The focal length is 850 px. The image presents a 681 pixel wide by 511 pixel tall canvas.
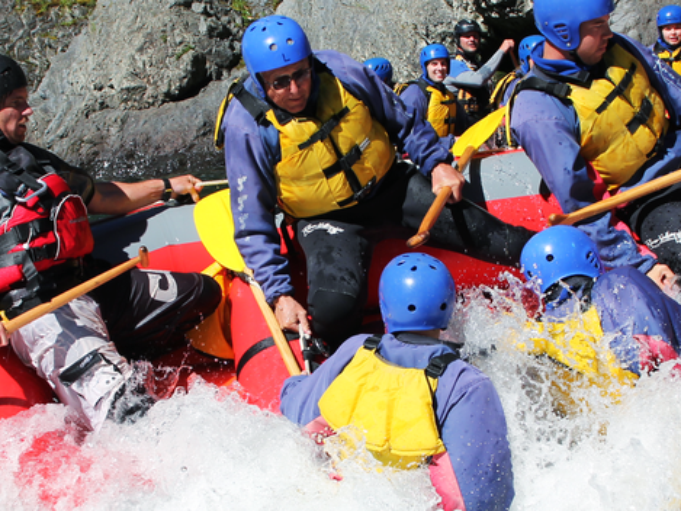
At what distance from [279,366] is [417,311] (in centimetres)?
96

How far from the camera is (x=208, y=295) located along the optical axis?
342 cm

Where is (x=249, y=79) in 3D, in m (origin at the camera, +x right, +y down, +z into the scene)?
(-0.31, -0.62, 3.07)

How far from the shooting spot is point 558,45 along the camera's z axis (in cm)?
304

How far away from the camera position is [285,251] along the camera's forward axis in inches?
131

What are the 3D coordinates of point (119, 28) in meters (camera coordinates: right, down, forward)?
(-3.11, -3.25, 12.76)

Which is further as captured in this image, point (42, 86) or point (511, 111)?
point (42, 86)

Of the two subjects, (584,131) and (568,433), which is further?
(584,131)

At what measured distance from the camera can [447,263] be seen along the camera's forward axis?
3286 mm

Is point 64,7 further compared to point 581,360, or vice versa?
point 64,7

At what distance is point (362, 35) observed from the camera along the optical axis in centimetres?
1122

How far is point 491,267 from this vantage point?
3.33 m

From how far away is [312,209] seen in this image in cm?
320

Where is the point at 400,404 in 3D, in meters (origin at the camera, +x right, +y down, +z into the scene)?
(0.14, 0.35, 2.00)

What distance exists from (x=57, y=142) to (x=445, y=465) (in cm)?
1159

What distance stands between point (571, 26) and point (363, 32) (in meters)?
8.54

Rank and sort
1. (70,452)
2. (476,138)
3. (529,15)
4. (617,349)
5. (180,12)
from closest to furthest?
(617,349) → (70,452) → (476,138) → (529,15) → (180,12)

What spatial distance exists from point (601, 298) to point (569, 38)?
43.8 inches

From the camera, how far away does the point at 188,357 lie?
11.8 feet

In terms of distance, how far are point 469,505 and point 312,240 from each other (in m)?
1.41

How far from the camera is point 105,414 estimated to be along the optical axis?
9.41ft

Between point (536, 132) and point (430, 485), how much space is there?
57.2 inches

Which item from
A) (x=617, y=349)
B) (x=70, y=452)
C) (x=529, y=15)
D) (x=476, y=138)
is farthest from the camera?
(x=529, y=15)
